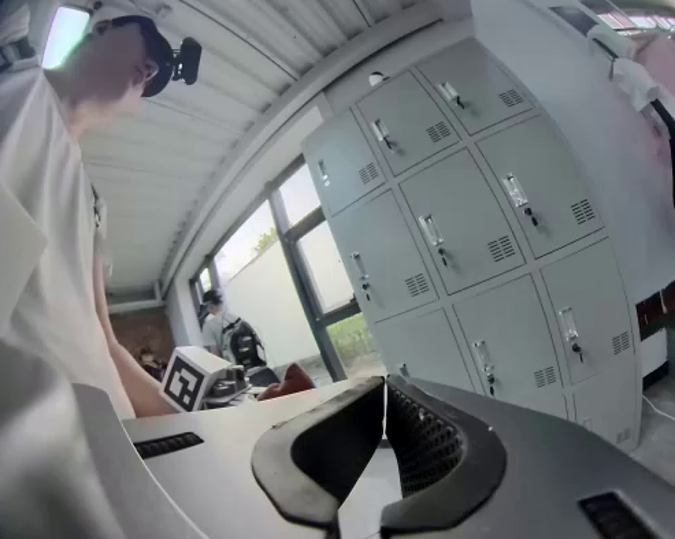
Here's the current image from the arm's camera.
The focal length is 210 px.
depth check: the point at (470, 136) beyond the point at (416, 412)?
yes
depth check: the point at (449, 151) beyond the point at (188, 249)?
no
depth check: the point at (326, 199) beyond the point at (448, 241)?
yes
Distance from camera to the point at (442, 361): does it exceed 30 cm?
yes
